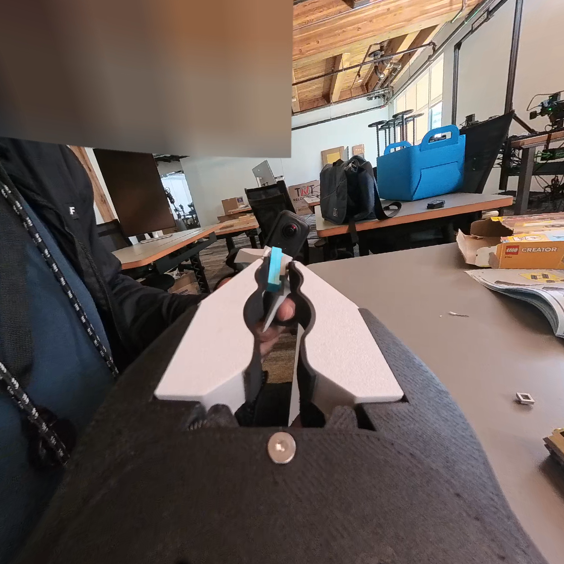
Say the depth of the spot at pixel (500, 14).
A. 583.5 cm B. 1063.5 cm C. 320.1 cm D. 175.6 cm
C.
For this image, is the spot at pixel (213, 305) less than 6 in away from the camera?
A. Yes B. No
A.
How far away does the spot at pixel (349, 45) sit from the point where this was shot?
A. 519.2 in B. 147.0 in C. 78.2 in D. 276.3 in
B.
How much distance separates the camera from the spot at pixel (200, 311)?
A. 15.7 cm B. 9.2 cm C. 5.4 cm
B.
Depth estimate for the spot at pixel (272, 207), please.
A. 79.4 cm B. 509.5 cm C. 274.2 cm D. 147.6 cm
D.
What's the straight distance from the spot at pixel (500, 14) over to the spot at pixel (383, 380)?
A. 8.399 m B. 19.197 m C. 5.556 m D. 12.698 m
C.
